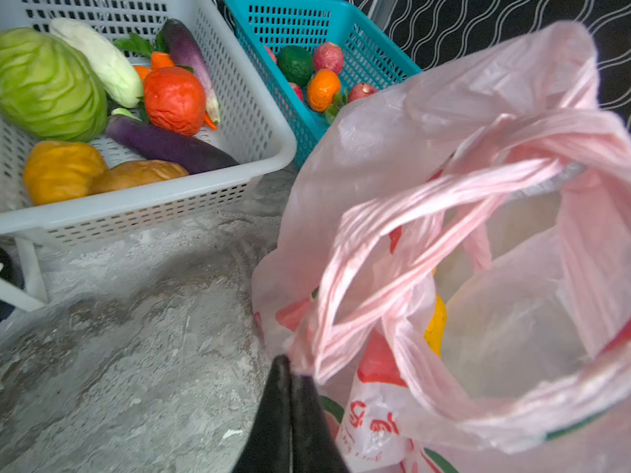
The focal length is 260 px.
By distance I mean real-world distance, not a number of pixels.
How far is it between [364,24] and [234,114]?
0.327 metres

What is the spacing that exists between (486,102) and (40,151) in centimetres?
33.0

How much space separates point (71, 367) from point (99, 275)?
7.4 cm

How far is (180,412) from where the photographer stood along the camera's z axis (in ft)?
0.705

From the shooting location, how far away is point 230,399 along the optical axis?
23.1 cm

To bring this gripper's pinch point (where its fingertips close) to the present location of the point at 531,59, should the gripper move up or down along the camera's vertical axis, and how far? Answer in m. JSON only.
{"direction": "up", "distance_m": 0.108}

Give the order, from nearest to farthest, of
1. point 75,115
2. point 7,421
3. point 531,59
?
point 531,59, point 7,421, point 75,115

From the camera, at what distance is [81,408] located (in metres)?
0.194

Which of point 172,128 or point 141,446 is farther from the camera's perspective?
point 172,128

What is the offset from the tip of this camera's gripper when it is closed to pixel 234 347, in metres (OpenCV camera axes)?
(-0.069, 0.052, 0.154)

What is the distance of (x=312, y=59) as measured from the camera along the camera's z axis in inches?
17.68

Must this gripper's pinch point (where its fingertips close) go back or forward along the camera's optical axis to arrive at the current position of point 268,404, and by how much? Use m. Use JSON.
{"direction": "back", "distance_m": 0.022}

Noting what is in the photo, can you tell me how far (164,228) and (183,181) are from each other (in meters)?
0.112

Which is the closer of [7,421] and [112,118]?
[7,421]

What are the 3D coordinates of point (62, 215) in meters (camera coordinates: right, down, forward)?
(-0.162, -0.013, 0.155)

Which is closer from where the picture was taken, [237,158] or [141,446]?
[141,446]

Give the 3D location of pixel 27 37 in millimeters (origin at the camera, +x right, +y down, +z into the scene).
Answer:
(-249, -160, 198)

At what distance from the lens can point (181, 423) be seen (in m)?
0.212

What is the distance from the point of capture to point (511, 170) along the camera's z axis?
0.084 m

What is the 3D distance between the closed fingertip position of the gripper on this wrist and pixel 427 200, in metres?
0.072

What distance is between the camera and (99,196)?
6.56 inches

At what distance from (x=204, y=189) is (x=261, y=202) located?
0.447 ft

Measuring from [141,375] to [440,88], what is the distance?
0.926 feet

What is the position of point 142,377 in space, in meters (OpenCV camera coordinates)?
(-0.146, 0.110, 0.216)

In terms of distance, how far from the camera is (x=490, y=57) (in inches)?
4.40

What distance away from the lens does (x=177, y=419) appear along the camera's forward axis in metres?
0.212

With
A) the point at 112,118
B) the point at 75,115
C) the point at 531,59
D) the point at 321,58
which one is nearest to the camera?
the point at 531,59
